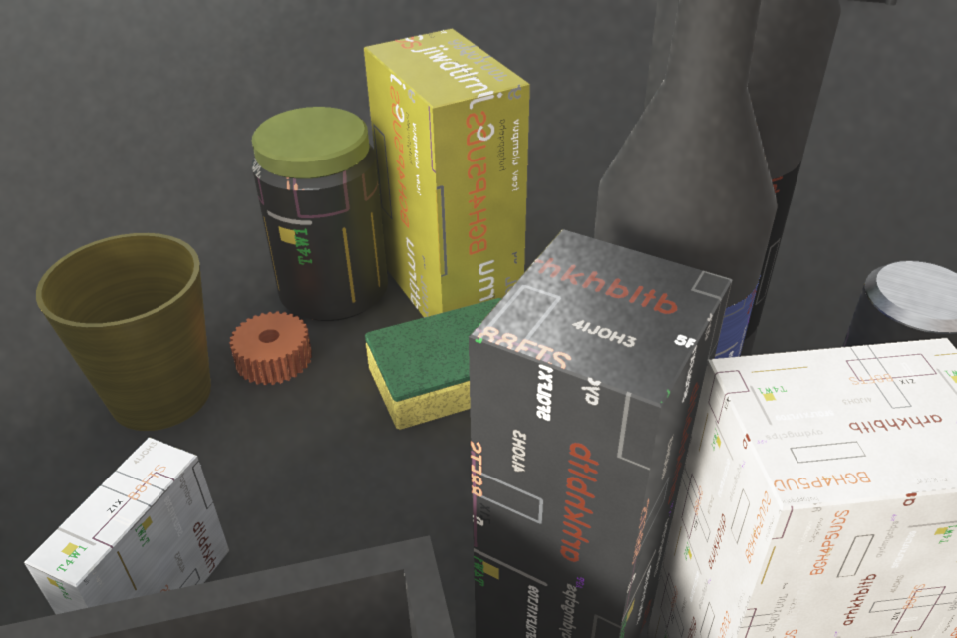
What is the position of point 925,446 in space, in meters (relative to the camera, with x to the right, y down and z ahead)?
(0.138, 0.039, 0.259)

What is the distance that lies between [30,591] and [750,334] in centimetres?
42.4

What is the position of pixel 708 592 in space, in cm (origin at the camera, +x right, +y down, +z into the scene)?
(8.5, 10.2, 31.2)

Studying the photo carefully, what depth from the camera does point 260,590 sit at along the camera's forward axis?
292 millimetres

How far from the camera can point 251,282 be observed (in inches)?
24.72

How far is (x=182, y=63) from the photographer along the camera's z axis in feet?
3.095

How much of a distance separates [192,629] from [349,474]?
19.8 centimetres

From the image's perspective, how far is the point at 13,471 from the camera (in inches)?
19.30

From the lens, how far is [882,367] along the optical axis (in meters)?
0.286

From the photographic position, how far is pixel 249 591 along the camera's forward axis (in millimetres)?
292

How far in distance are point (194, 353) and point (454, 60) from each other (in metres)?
0.235

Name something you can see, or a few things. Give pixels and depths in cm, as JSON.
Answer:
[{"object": "jar", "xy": [321, 211], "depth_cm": 52.8}, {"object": "box", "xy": [449, 168], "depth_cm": 49.1}]

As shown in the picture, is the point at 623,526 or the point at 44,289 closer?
the point at 623,526

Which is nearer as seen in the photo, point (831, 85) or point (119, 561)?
point (119, 561)

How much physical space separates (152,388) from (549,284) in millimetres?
289

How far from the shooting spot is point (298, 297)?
22.68 inches

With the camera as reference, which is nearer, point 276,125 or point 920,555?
point 920,555

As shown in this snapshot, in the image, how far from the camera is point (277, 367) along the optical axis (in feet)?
1.757
